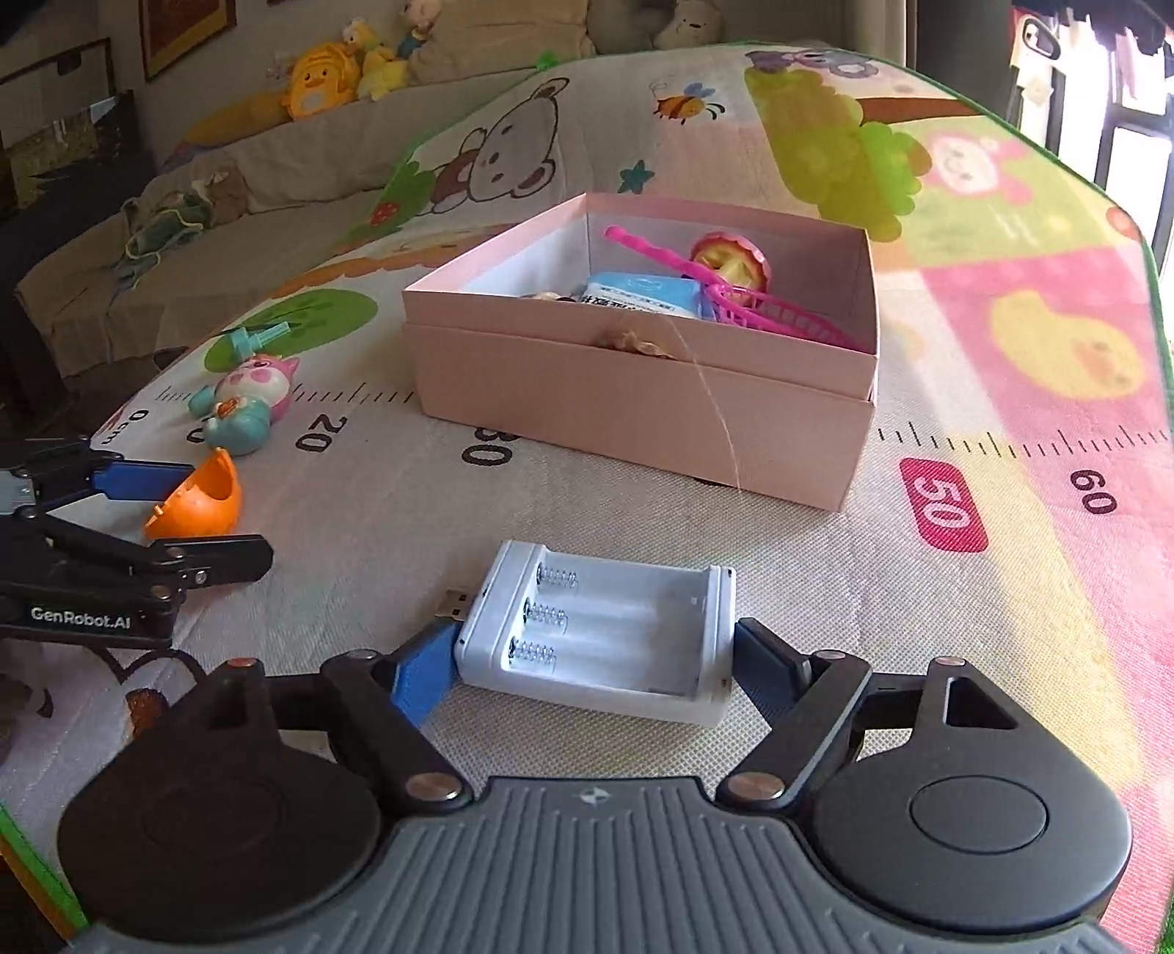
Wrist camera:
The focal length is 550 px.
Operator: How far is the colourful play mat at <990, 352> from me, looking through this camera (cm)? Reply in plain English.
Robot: The colourful play mat at <990, 352> sits about 27.9 cm away.
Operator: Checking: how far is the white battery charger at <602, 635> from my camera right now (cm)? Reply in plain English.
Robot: The camera is 13.8 cm from the white battery charger at <602, 635>.
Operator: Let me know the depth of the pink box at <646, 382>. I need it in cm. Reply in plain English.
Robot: Roughly 20.0 cm.
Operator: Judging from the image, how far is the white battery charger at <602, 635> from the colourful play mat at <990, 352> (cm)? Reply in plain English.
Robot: Just about 31.8 cm.
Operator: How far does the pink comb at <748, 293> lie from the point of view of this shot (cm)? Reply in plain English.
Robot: 27.6 cm or so.
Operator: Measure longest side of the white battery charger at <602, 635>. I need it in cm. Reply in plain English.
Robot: I make the white battery charger at <602, 635> about 6.7 cm.
